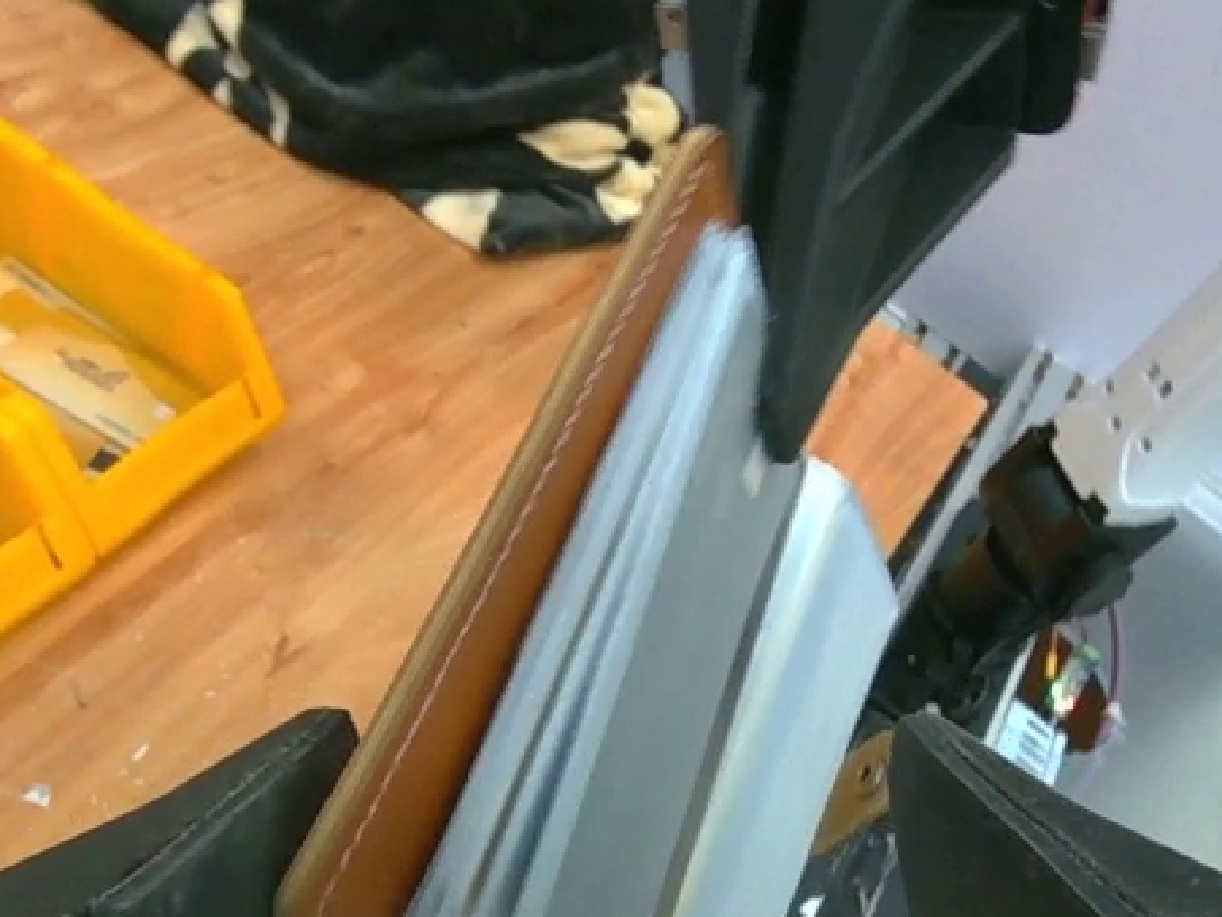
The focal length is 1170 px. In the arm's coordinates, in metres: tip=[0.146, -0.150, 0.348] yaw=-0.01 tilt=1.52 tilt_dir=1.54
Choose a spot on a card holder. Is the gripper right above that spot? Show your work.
Card holder: pixel (379, 831)
Spot straight below the gripper: (612, 725)
Offset right in the image ≈ -0.029 m
Offset up in the image ≈ -0.026 m
Image right, in the arm's axes = (cos(yaw), sin(yaw)) = (cos(-0.01), sin(-0.01)) = (1.000, -0.010)
Image up, in the arm's axes = (-sin(yaw), cos(yaw)) = (0.010, 1.000)
Move = offset right × image right + offset up × image up = -0.029 × (1.000, -0.010) + (-0.026) × (0.010, 1.000) = (-0.029, -0.026) m
New position = tip + move = (0.146, -0.150) + (-0.029, -0.026) = (0.117, -0.176) m
Length of the move = √((-0.029)² + (-0.026)²) = 0.039 m
Lined up (within 0.02 m)? 0.039 ≥ 0.02, so no
